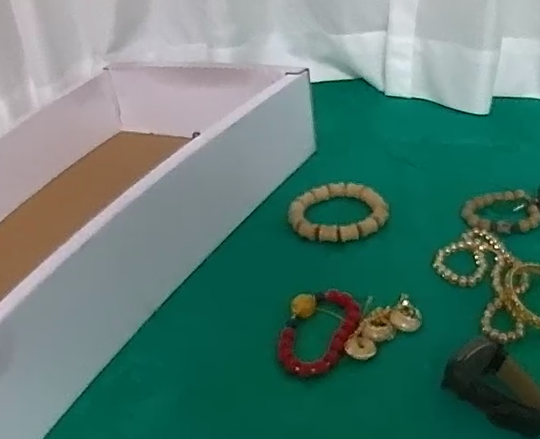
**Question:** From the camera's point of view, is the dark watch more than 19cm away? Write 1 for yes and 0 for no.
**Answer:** 1

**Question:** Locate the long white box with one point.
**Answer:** (x=111, y=280)

